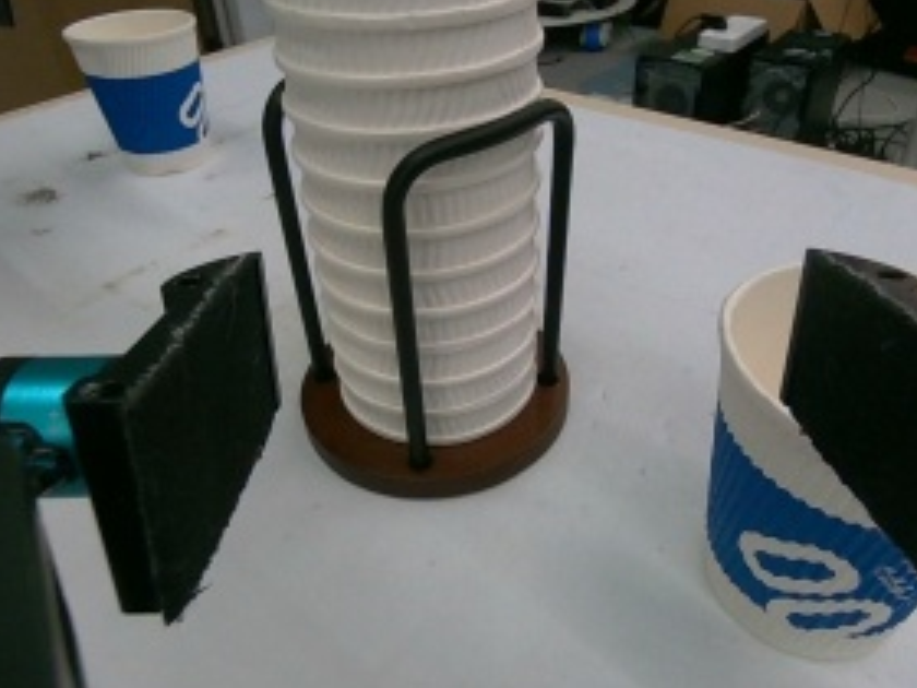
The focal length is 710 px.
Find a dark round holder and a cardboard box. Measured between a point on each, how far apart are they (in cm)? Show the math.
Dark round holder: pixel (414, 470), depth ≈ 24.7 cm
Cardboard box: pixel (804, 1), depth ≈ 225.2 cm
Gap in the image plane ≈ 153.5 cm
Depth gap = 225.2 - 24.7 = 200.5 cm
Total distance = sqrt(gap in the image plane^2 + depth gap^2) = sqrt(153.5^2 + 200.5^2) = 252.5 cm
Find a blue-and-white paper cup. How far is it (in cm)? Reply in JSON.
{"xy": [820, 588], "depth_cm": 17.9}
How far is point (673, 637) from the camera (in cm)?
20.8
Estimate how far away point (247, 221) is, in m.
0.424
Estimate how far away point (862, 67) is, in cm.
269.6
